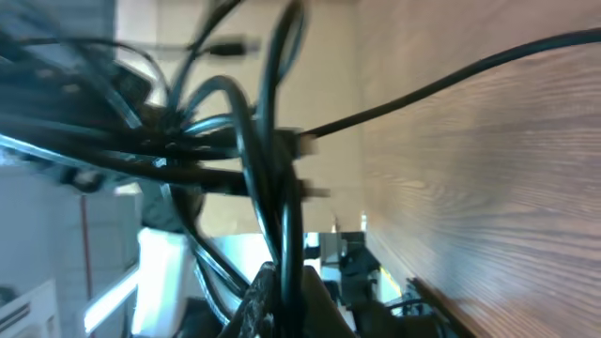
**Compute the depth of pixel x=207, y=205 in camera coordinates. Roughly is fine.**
~103 centimeters

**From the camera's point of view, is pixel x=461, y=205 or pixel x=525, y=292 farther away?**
Pixel x=461, y=205

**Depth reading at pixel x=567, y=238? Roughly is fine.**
~28 centimeters

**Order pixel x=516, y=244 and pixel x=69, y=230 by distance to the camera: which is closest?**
Pixel x=516, y=244

